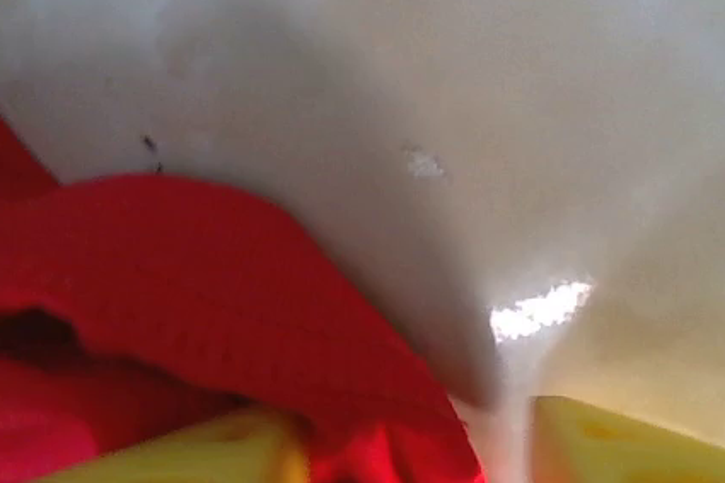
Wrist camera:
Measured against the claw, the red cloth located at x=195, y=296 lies left.
